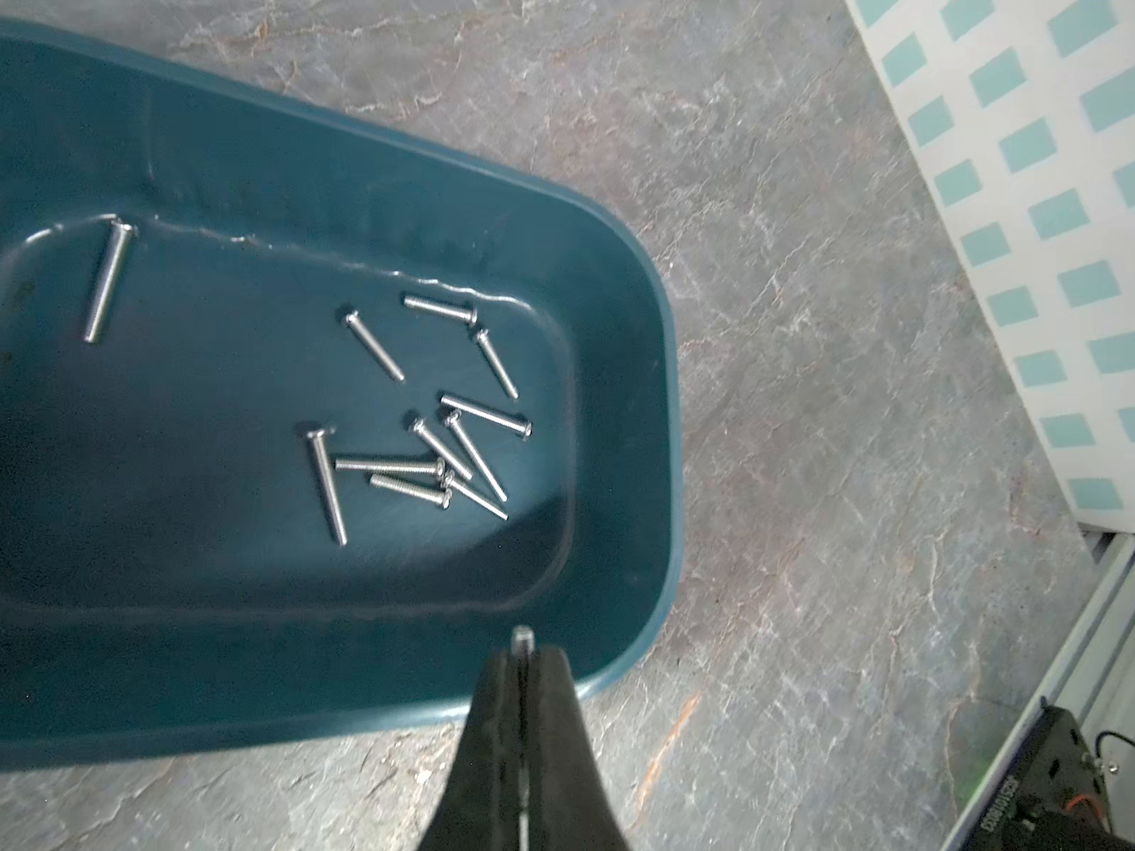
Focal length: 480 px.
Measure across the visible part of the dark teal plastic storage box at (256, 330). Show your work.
Real size ≈ 16.1 cm
Edge pixels: (256, 90), (256, 742)
Apparent size = 742 - 90 = 652 px
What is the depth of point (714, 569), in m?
0.25
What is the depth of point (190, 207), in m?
0.17
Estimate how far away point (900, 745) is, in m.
0.28
